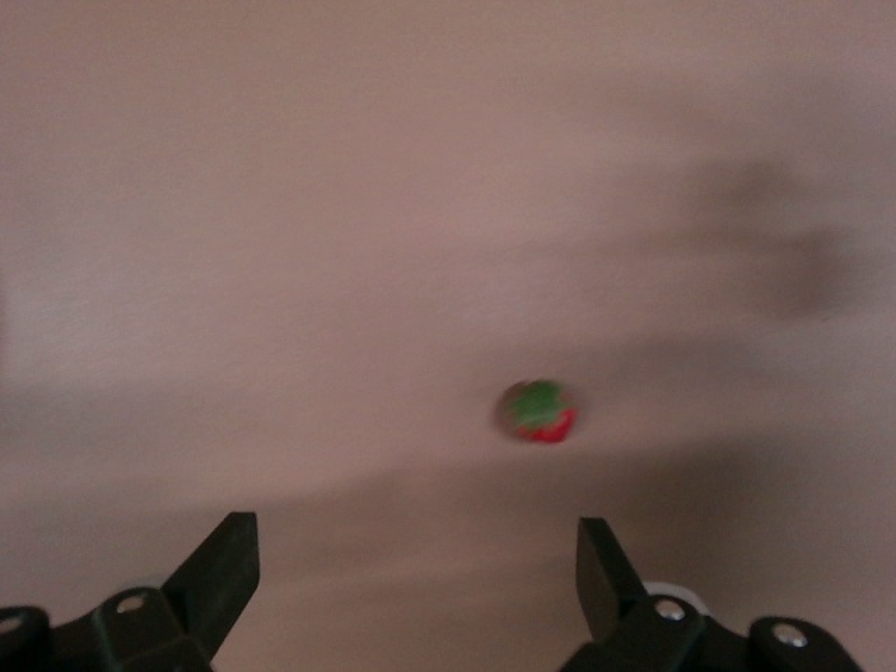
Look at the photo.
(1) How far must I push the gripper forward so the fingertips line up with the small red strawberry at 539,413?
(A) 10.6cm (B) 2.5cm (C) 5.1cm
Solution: A
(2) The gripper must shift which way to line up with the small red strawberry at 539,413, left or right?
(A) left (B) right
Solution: B
